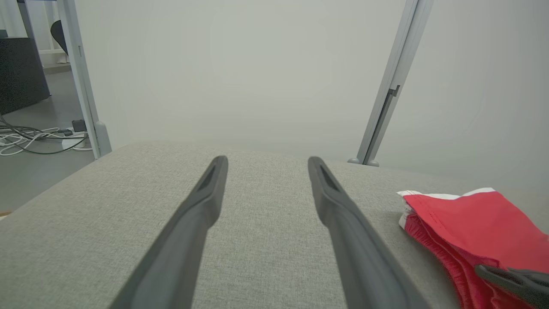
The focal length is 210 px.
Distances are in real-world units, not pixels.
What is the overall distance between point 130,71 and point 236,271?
79.2cm

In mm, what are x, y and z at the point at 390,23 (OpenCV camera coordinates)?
(323, -340, 575)

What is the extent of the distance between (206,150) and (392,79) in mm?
583

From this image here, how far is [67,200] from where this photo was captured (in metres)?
0.28

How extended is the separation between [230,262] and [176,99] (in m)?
0.68

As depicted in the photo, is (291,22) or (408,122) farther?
(408,122)

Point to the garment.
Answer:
(480, 222)

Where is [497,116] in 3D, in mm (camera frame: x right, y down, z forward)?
(717, -96, 647)

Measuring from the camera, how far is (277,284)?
0.653 feet

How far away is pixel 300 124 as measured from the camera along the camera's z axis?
73.2cm

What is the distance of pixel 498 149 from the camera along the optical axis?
691mm

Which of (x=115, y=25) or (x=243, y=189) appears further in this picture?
(x=115, y=25)

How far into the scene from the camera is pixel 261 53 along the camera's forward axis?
0.65 meters

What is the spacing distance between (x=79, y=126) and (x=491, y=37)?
1777mm

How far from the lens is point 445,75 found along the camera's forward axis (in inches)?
24.27

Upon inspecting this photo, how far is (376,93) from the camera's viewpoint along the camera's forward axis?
65.9 cm

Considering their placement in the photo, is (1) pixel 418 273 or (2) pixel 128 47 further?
(2) pixel 128 47

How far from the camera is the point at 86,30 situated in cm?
67.6
